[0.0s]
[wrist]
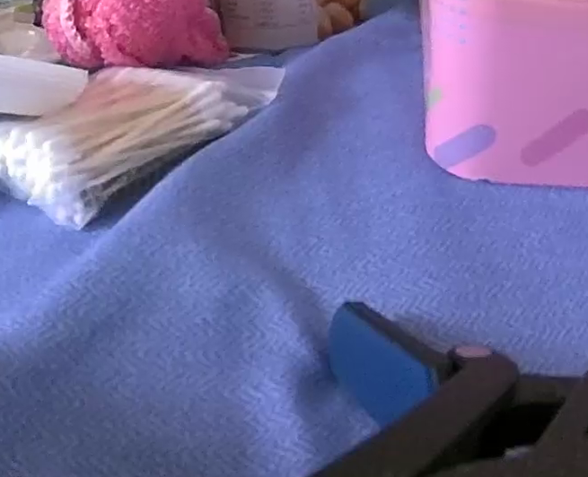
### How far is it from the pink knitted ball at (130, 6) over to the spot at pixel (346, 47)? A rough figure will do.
9 cm.

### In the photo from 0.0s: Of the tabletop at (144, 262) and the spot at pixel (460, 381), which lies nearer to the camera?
The spot at pixel (460, 381).

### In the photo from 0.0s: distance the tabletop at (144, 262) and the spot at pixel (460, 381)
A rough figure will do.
11 cm.

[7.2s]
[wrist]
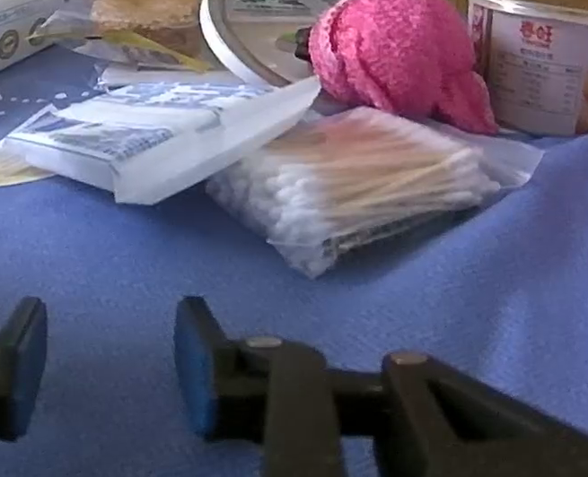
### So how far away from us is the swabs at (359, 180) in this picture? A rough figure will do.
20 cm.

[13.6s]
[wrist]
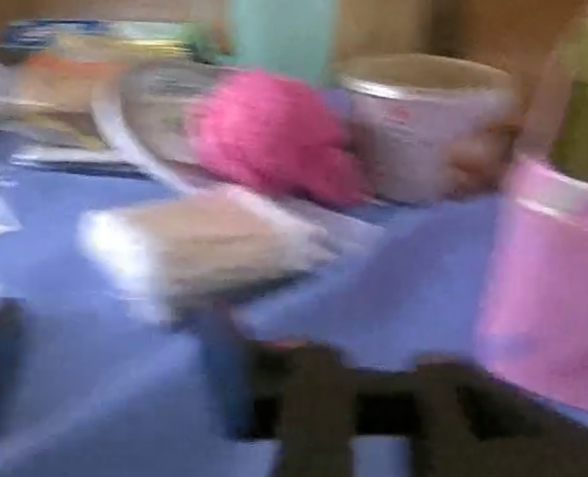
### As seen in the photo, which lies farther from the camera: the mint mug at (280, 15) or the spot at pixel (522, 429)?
The mint mug at (280, 15).

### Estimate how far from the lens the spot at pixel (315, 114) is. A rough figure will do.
29 cm.

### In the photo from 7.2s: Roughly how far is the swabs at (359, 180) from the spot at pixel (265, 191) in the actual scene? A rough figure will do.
3 cm.

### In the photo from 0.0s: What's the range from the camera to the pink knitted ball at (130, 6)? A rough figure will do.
24 cm.

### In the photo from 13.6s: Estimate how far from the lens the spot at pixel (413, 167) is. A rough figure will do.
31 cm.

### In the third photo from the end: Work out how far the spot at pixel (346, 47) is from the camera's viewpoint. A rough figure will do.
28 cm.

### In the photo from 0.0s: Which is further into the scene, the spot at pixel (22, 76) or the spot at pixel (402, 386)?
The spot at pixel (22, 76).

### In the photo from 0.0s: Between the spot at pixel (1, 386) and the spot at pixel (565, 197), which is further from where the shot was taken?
The spot at pixel (565, 197).

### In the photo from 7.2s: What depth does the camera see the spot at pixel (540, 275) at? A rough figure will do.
19 cm.

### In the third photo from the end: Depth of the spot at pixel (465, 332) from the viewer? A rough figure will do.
16 cm.

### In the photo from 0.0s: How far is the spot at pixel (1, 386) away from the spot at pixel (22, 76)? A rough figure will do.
11 cm.

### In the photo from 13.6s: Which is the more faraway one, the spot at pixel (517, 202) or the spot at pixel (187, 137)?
The spot at pixel (187, 137).

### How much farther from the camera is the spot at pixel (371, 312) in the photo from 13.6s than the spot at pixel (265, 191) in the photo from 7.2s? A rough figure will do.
4 cm.

